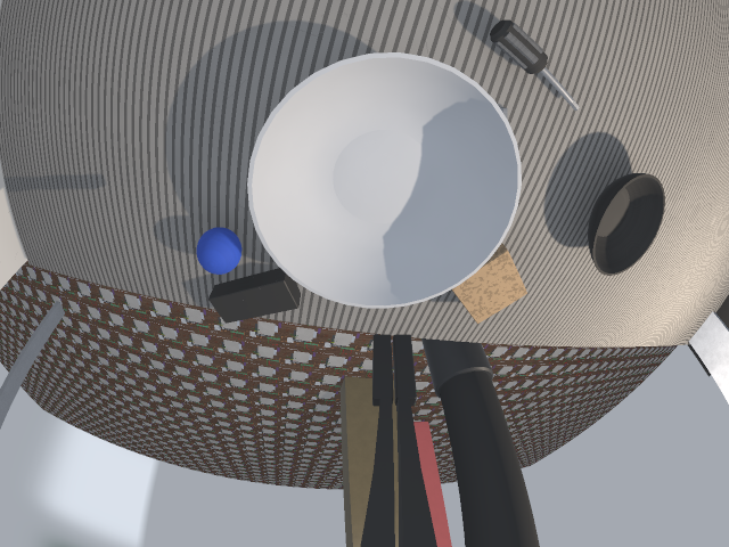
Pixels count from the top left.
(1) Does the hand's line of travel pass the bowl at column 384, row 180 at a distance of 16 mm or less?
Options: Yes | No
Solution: No
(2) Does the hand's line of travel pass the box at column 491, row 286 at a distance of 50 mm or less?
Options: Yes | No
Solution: No
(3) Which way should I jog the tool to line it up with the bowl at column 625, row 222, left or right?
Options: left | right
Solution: right
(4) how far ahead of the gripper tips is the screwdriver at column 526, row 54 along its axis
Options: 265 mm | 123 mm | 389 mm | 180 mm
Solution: 123 mm
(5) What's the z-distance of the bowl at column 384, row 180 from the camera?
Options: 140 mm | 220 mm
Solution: 220 mm
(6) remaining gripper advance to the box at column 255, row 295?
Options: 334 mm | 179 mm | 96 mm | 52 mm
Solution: 96 mm
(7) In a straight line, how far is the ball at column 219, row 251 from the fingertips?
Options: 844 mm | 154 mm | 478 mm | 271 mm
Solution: 154 mm
